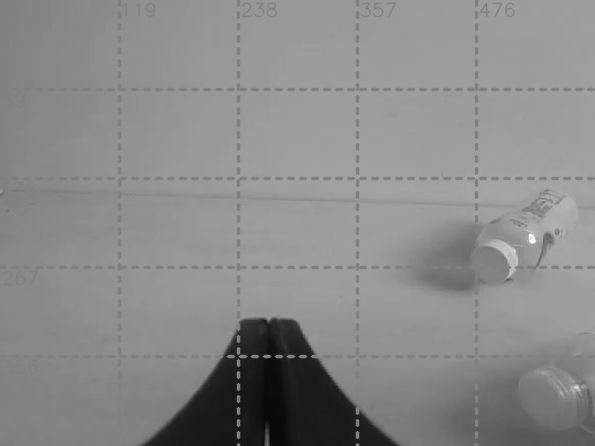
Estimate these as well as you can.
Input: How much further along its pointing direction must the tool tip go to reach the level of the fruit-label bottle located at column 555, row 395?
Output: Roughly 16.6 centimeters
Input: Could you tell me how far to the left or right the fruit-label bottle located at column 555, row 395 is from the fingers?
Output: Right: 18.4 centimeters
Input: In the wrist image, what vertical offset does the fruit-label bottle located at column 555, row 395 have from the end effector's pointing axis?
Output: Down: 14.8 centimeters
